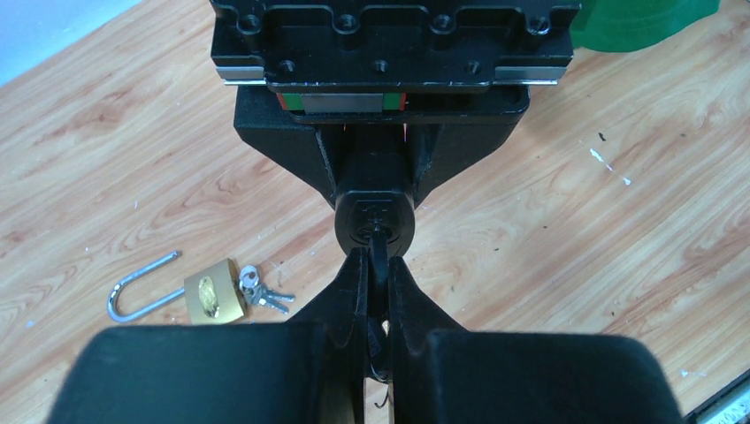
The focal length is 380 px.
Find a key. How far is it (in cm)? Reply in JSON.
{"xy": [261, 296], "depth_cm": 33.2}
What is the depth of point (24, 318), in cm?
37.1
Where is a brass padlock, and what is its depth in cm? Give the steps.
Position in the image: (211, 295)
Opposite edges: (185, 300), (237, 288)
Apparent size = sqrt((237 - 185)^2 + (300 - 288)^2) = 53 px
Physical size: about 4.8 cm
Depth = focal length * physical size / apparent size = 380 * 4.8 / 53 = 34.4 cm
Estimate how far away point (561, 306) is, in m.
0.290
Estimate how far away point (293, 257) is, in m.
0.343
